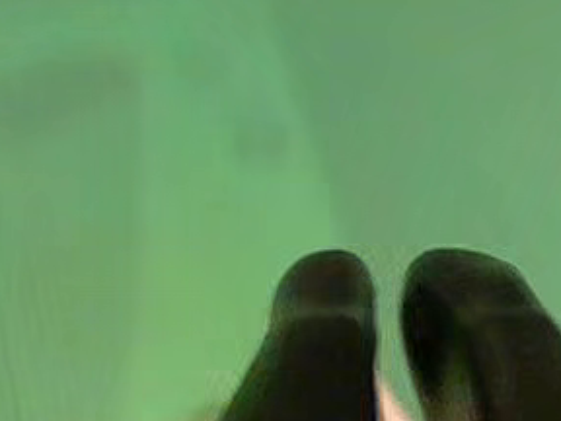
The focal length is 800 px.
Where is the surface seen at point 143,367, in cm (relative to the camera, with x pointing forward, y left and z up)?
(21.8, 3.7, -4.3)

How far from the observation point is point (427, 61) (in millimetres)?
292

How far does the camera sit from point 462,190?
25.0 centimetres

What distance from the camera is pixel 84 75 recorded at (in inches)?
11.86

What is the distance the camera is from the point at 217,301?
0.231 metres

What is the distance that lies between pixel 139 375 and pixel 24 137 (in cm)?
10.8

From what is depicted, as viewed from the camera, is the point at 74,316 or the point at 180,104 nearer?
the point at 74,316

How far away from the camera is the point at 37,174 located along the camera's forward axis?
0.270 m

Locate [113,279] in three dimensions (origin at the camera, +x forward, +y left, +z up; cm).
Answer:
(23.9, 4.9, -2.1)

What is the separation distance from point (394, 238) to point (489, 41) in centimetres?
10.2

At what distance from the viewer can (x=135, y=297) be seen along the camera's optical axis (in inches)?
9.20

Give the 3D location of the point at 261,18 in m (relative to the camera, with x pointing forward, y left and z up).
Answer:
(0.316, 0.007, 0.075)

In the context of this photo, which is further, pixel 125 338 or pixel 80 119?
pixel 80 119

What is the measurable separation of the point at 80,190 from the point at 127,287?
4.5 cm

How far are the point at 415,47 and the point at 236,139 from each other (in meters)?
0.079

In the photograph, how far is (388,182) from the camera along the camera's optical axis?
25.5cm

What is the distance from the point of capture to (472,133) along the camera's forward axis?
0.870 ft

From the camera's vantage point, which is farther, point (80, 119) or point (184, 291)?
point (80, 119)

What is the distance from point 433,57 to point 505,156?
0.183 feet

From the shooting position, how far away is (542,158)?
25.5 cm

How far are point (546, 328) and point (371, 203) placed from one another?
17.5 cm
